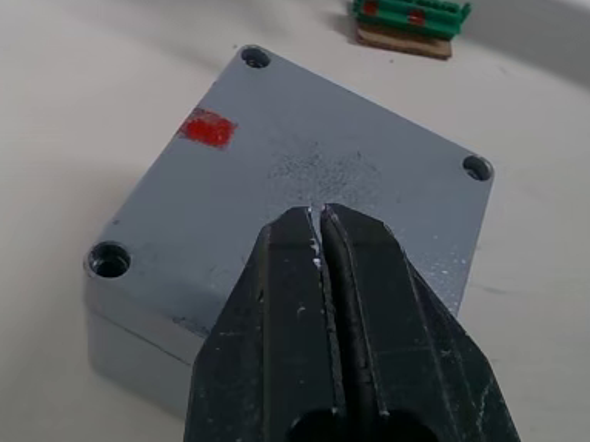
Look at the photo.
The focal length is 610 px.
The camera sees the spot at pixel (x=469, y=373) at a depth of 6.3 cm.
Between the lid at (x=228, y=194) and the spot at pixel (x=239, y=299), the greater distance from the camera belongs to the lid at (x=228, y=194).
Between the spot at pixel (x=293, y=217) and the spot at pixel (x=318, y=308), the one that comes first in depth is the spot at pixel (x=318, y=308).
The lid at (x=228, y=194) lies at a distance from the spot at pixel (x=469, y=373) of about 7.4 cm.
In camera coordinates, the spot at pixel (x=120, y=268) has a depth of 11.4 cm.
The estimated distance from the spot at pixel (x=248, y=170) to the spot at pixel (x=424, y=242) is 4.1 cm.
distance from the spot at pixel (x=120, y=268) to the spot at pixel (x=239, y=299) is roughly 4.7 cm
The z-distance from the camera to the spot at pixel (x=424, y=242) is 13.5 cm.
